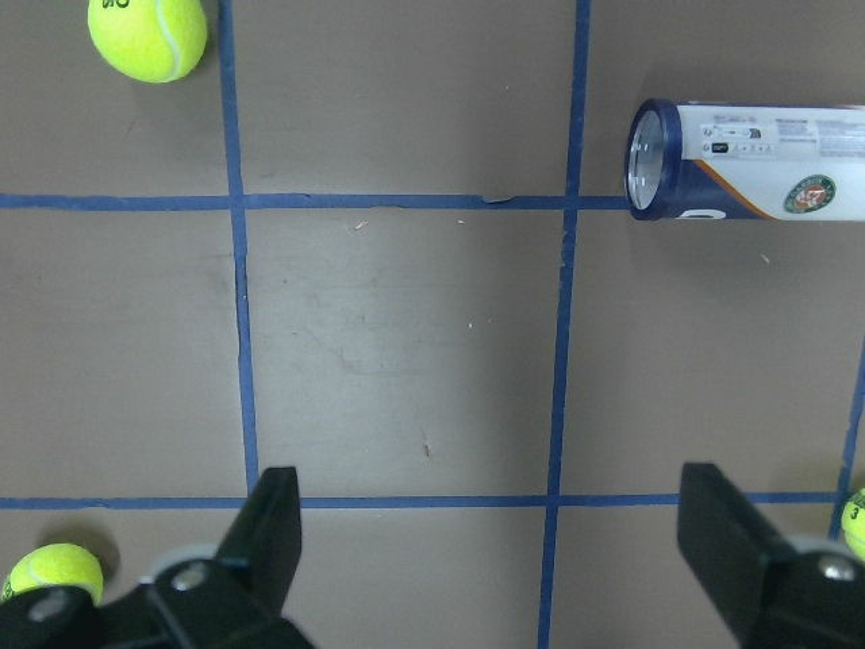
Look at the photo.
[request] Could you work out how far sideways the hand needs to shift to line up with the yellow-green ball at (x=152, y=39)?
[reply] left 19.0cm
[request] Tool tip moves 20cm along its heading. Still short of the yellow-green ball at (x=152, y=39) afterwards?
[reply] yes
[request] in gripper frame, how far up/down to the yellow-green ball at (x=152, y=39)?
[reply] up 15.8cm
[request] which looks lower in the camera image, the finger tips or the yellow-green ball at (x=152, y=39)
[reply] the finger tips
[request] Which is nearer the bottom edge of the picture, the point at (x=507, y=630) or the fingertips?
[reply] the point at (x=507, y=630)
